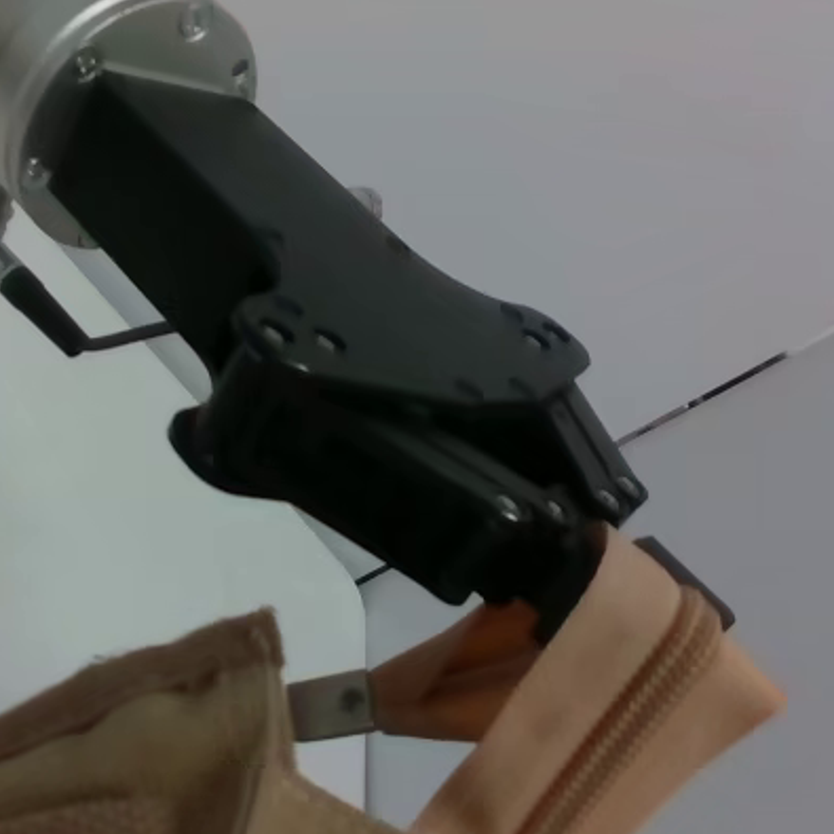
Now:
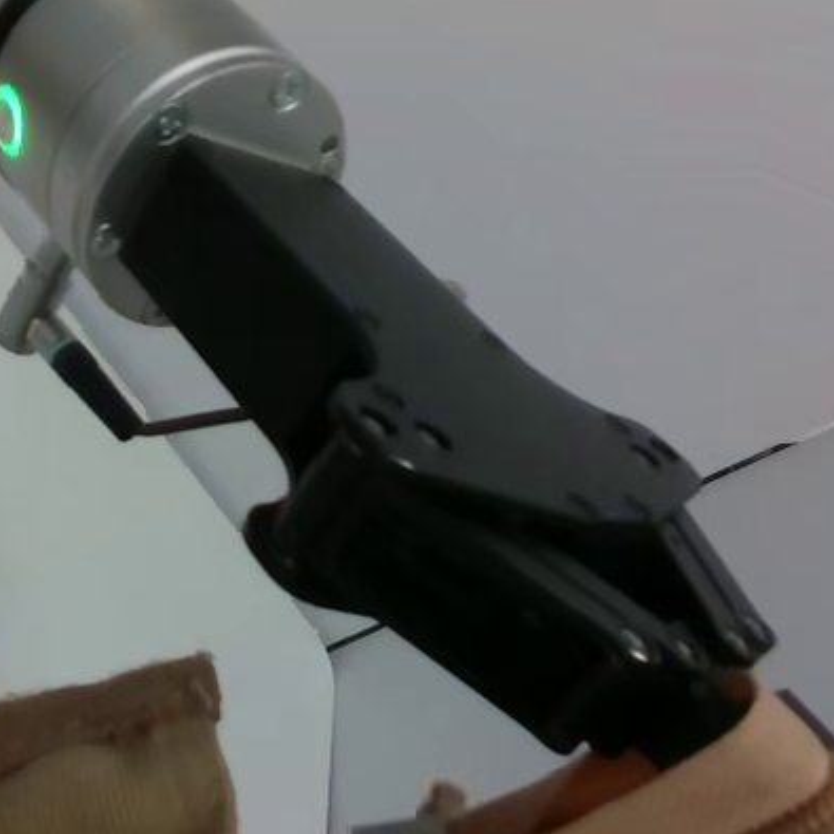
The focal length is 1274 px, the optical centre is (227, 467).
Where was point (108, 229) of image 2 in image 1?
[37, 162]
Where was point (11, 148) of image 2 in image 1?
out of view
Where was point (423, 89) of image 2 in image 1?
[391, 20]
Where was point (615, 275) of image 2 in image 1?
[593, 194]
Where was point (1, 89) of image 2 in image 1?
out of view
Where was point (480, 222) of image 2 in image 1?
[456, 150]
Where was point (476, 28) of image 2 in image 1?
out of view
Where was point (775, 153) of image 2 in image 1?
[745, 60]
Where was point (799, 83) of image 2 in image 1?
out of view
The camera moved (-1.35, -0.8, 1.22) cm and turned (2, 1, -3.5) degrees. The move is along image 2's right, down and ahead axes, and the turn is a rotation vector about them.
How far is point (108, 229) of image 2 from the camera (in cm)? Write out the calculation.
In image 1: (37, 162)
Lens distortion: small
Corrected for the turn = (37, 162) rotated by (-2, -1, 3.5) degrees = (33, 196)
Shift in x = 33 - 108 = -75 px
Pixels from centre = 33 - 227 = -194 px
Depth = (focal length * move right - pixels from centre * move ahead) / shift = (1274 * (-1.35) - (-194) * 1.22) / (-75) = (-1719.9 - (-236.68)) / (-75) = -1483.22 / (-75) = 19.8 cm
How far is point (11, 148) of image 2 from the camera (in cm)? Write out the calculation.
In image 1: out of view, so can't triangulate
Depth by eye ~ 21.4 cm
